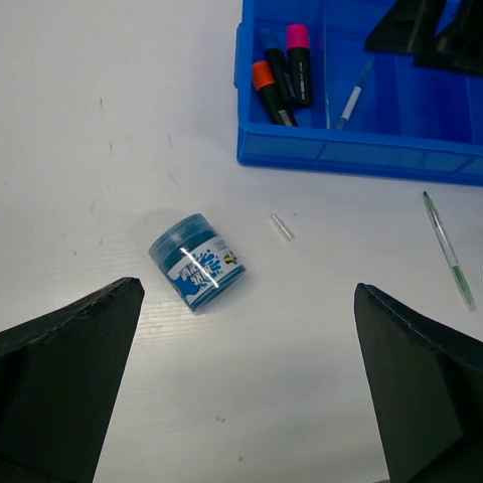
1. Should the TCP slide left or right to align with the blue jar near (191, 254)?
left
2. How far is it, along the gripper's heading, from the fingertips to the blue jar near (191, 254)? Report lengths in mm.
about 132 millimetres
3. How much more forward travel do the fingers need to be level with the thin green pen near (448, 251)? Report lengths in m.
about 0.201 metres
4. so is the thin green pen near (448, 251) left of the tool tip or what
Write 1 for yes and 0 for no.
0
